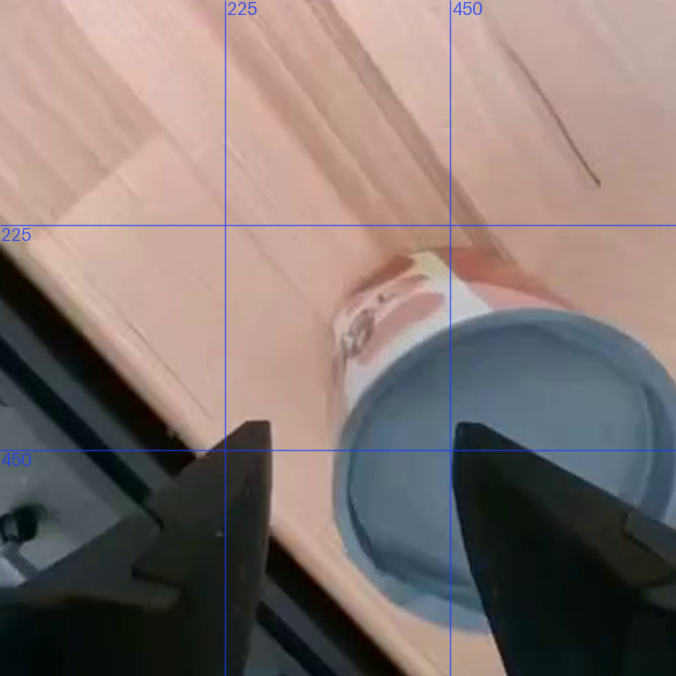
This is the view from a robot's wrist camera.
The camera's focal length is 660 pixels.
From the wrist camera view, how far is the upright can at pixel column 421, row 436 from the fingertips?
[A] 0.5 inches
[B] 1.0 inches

[A] 0.5 inches

